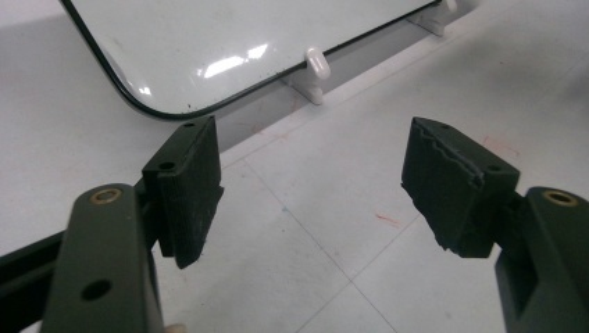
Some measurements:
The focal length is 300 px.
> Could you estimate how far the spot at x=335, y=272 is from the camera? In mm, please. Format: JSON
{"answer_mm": 149}
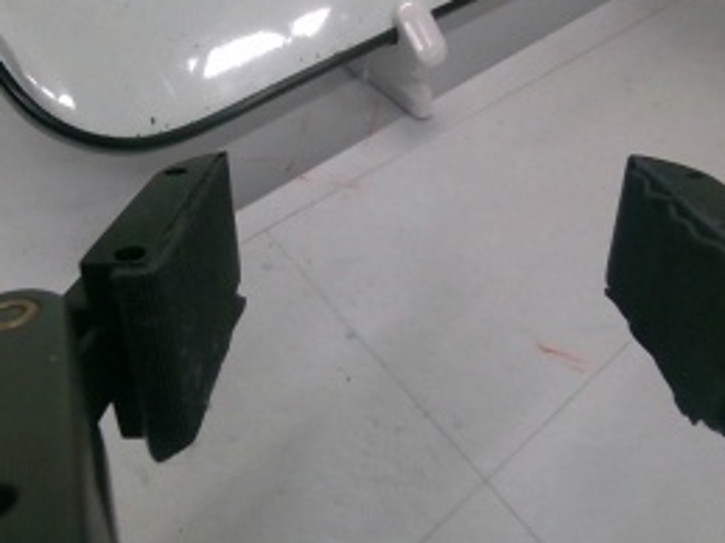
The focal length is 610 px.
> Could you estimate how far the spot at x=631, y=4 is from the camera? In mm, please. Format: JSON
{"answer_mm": 267}
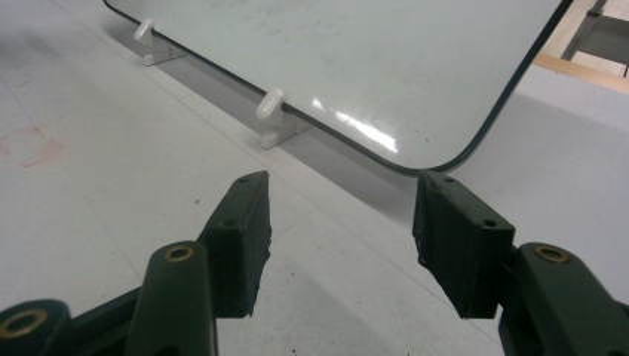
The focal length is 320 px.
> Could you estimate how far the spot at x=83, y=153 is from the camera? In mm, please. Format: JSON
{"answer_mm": 212}
